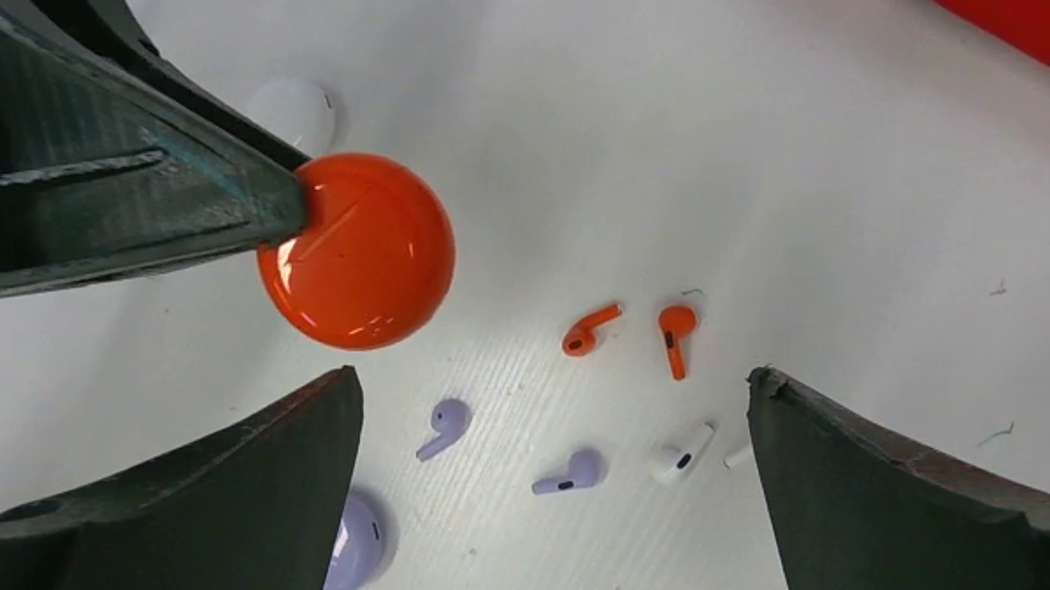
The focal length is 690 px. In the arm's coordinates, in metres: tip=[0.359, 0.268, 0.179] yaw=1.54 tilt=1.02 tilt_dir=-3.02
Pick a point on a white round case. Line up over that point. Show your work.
White round case: pixel (295, 109)
Spot straight below the gripper: (641, 381)
Gap right in the picture ≈ -0.172 m
Gap up in the picture ≈ 0.137 m
Picture right, in the arm's axes = (cos(yaw), sin(yaw)) = (cos(1.54), sin(1.54)) = (0.031, 1.000)
Picture up, in the arm's axes = (-sin(yaw), cos(yaw)) = (-1.000, 0.031)
Move = gap right × picture right + gap up × picture up = -0.172 × (0.031, 1.000) + 0.137 × (-1.000, 0.031) = (-0.142, -0.168) m
New position = tip + move = (0.359, 0.268) + (-0.142, -0.168) = (0.217, 0.100) m
Length of the move = √((-0.142)² + (-0.168)²) = 0.220 m
Lined up before moving (within 0.02 m)? 0.220 ≥ 0.02, so no
